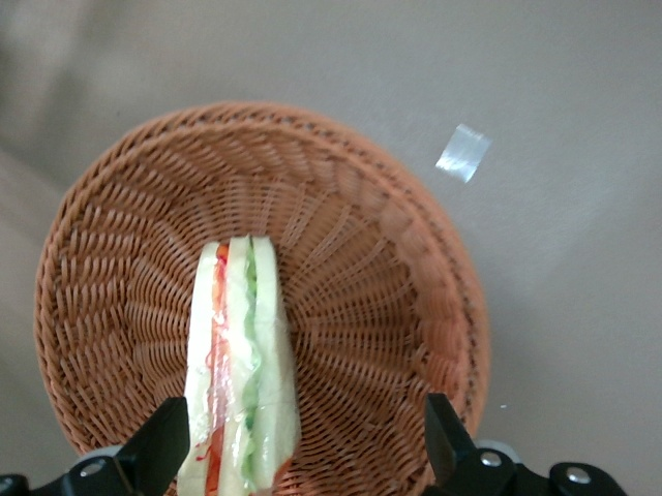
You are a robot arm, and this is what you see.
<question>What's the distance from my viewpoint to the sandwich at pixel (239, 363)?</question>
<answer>0.212 metres</answer>
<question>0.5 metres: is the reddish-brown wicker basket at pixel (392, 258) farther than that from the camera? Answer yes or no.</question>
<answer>no</answer>
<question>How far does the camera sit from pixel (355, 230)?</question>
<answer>0.271 metres</answer>
